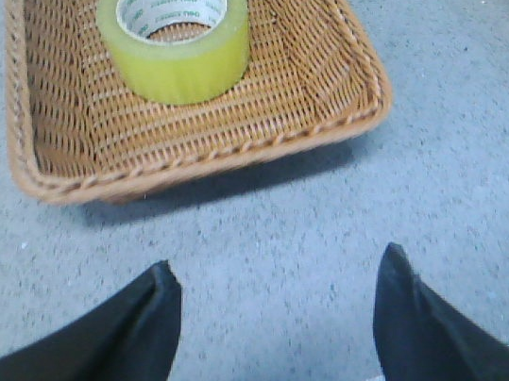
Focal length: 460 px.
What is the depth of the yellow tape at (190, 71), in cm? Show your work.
Actual span ≈ 10.3 cm
Edge pixels: (107, 46), (248, 46)
Apparent span = 248 - 107 = 141 px
Depth = focal length × actual span / apparent span = 460 × 10.3 / 141 = 33.6 cm
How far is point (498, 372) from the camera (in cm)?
7.2
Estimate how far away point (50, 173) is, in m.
0.280
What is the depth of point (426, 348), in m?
0.091
